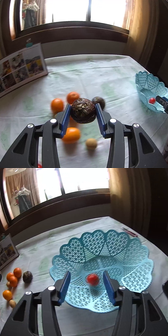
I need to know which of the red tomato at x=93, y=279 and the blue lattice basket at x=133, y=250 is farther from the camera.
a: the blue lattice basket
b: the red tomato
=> a
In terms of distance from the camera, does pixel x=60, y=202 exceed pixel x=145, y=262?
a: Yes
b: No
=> a
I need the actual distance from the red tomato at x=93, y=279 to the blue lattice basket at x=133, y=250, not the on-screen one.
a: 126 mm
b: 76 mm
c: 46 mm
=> a
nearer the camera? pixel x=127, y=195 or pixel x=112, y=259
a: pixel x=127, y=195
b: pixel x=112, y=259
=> b
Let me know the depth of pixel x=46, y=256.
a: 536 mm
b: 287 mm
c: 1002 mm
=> b
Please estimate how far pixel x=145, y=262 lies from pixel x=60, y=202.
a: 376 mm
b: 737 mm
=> b
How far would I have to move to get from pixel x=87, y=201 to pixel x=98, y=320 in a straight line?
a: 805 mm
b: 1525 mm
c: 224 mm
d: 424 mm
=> a
